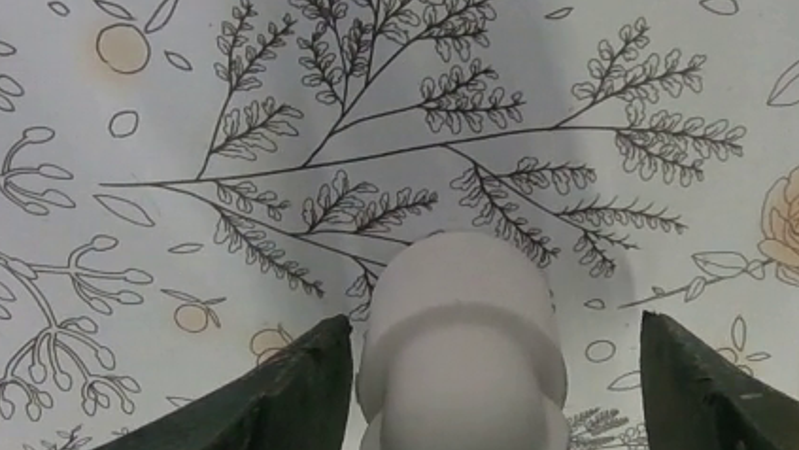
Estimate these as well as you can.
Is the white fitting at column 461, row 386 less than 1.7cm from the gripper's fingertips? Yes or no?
No.
